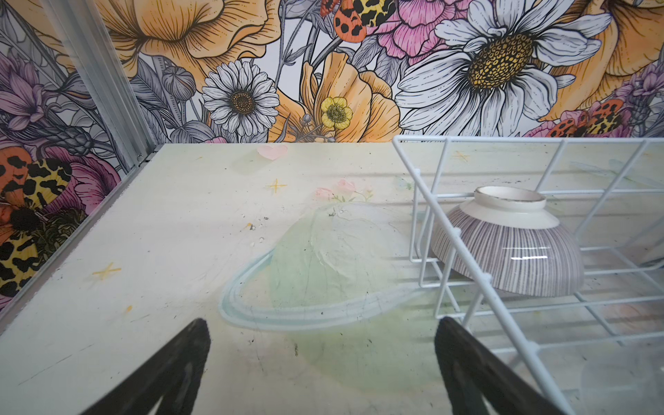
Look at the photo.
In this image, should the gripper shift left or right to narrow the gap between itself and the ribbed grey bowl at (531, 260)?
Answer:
right
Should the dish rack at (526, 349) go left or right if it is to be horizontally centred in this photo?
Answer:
left
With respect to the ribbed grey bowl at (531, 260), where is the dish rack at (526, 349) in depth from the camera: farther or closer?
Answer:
closer
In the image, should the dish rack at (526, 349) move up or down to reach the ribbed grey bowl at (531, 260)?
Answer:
up
